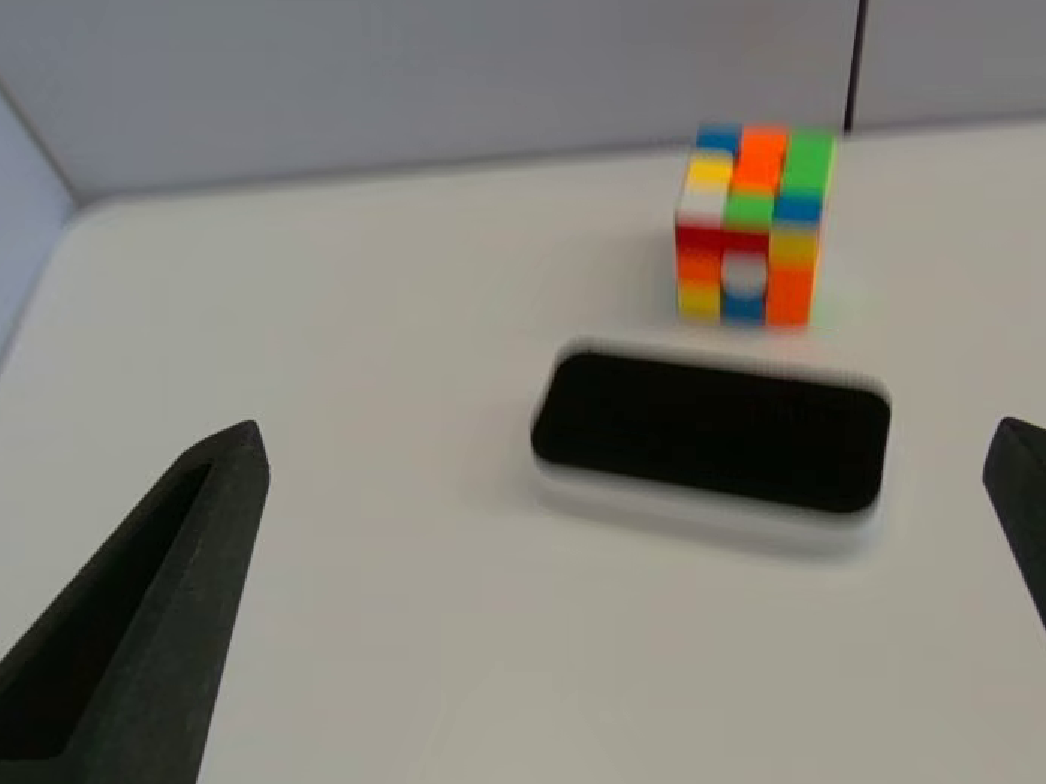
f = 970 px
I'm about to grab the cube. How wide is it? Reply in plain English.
A grasp on the cube requires a jaw opening of about 5.5 cm.

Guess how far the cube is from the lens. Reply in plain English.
The camera sees the cube at a depth of 37.0 cm.

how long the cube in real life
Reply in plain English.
At its longest, the cube measures roughly 8.0 cm.

